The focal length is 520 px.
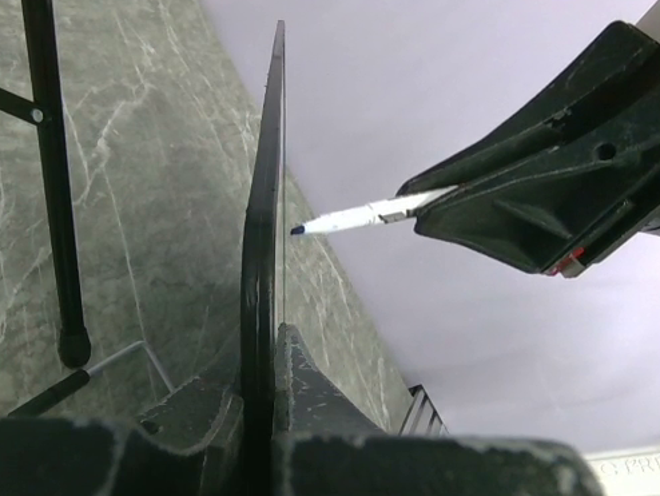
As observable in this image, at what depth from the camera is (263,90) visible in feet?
2.697

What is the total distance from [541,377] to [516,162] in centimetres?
60.9

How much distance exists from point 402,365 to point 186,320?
0.463 metres

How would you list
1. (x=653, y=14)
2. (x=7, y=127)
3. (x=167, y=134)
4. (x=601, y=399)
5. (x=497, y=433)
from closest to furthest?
(x=653, y=14) → (x=7, y=127) → (x=167, y=134) → (x=601, y=399) → (x=497, y=433)

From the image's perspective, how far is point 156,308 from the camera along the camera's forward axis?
0.415 m

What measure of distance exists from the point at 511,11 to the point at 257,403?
0.731 meters

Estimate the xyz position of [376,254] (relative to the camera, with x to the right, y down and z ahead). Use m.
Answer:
(0.069, 0.011, 0.806)

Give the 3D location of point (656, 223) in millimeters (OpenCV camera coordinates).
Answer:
(169, -12, 281)

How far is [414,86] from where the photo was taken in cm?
74.8

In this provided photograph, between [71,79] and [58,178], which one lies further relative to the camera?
[71,79]

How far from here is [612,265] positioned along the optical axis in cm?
70.3

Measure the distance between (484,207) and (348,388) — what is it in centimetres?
44.7

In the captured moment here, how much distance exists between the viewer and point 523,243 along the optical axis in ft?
0.826

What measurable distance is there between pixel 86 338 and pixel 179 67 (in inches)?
16.85

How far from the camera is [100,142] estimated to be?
0.450 meters

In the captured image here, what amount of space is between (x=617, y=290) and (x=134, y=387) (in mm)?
623

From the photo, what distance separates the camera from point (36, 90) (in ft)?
0.792

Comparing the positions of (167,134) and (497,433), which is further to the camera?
(497,433)

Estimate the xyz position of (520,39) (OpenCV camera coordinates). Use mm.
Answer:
(243, -266, 696)

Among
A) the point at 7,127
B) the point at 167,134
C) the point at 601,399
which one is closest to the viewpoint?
the point at 7,127

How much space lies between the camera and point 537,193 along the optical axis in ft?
0.758

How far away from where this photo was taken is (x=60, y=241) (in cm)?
27.8

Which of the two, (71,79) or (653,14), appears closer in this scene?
(653,14)
